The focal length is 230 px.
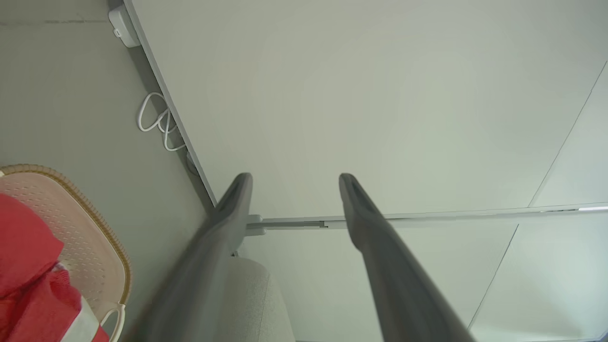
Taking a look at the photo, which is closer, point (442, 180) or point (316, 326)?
point (442, 180)

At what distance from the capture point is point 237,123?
28.24 inches

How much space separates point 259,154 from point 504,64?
726 millimetres

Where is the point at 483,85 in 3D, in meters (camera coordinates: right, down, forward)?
(0.481, -0.208, 0.608)

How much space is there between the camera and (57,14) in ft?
1.46

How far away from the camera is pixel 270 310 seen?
617mm

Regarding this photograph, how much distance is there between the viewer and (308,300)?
1.29 metres

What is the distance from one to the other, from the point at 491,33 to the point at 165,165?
0.98m

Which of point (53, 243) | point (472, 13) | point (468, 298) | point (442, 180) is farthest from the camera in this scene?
point (468, 298)

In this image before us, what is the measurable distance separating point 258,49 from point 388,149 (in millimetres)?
480

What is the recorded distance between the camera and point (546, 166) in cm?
72.6

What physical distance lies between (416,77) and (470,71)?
0.14 metres

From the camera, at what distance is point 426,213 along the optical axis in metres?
0.87

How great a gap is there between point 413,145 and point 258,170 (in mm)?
515

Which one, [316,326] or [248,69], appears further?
[316,326]

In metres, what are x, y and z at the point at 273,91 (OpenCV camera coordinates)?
(-0.086, -0.202, 0.654)

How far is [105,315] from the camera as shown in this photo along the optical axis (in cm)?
36.7

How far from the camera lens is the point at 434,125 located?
26.76 inches

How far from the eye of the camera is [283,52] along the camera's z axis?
595 millimetres

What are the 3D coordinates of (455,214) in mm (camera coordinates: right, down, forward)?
(568, 193, 857)

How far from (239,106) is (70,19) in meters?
0.41

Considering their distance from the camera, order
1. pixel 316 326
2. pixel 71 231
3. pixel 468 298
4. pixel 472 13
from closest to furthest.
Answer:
pixel 71 231 < pixel 472 13 < pixel 468 298 < pixel 316 326
